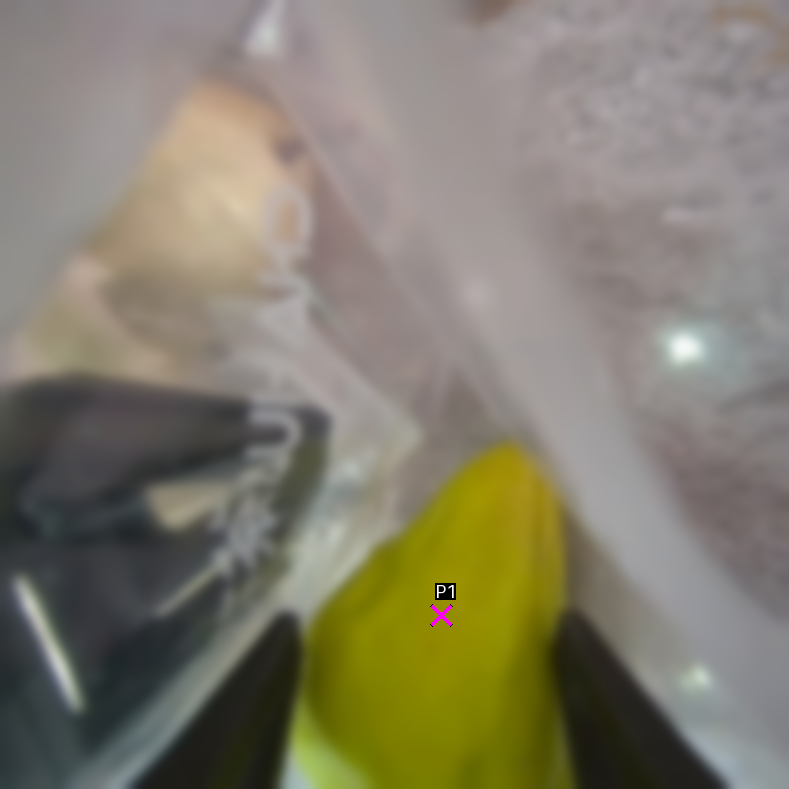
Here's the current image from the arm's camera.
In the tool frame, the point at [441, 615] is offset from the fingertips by 3 millimetres to the right, 8 millimetres up and 1 millimetre back.
